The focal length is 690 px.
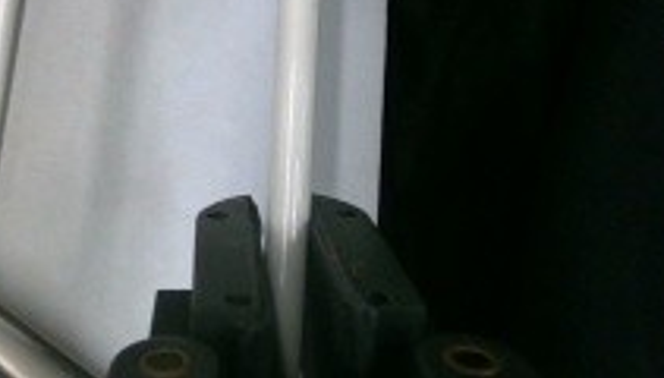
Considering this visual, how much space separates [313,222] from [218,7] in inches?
2.99

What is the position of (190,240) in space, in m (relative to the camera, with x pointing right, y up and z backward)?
(-0.031, -0.011, -0.147)

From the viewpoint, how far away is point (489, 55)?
0.217 m

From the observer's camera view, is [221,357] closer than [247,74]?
Yes

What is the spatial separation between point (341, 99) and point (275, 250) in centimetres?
6.9

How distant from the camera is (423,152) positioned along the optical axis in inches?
8.28

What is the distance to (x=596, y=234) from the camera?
197 mm

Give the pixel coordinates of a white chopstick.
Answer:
(297, 48)

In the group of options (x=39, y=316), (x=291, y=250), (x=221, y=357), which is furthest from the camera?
(x=39, y=316)

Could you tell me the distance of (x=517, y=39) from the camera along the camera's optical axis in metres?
0.219

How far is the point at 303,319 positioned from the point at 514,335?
0.380 feet

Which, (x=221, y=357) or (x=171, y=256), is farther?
(x=171, y=256)

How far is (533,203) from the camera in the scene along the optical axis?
8.08 inches

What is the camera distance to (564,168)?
0.668 feet

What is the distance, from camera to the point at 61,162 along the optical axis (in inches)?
5.57

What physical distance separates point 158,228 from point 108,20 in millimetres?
48

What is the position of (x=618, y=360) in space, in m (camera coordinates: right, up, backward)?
(0.073, -0.045, -0.191)

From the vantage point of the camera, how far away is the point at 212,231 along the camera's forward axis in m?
0.096
